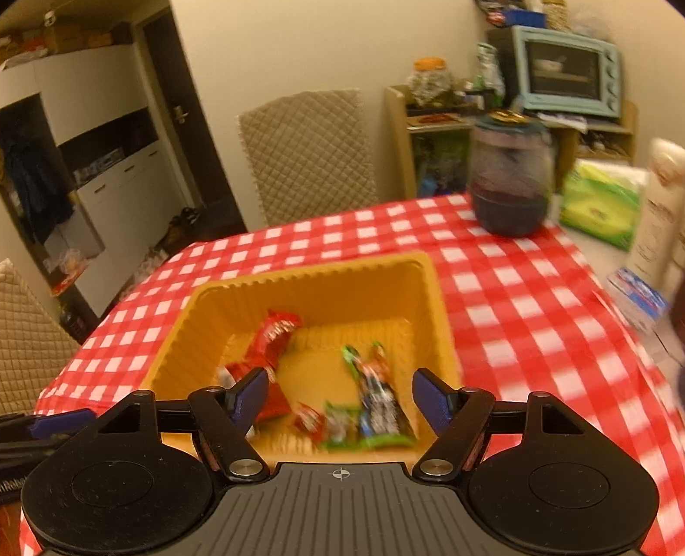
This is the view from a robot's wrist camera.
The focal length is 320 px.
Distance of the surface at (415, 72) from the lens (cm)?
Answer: About 95.2 cm
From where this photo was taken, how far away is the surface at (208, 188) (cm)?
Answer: About 302.2 cm
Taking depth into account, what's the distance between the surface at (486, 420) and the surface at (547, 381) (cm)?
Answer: About 22.5 cm
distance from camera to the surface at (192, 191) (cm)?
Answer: About 292.5 cm
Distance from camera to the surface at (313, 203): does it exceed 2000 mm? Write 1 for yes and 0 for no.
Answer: 0
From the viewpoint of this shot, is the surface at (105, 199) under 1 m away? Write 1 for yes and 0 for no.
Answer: 0
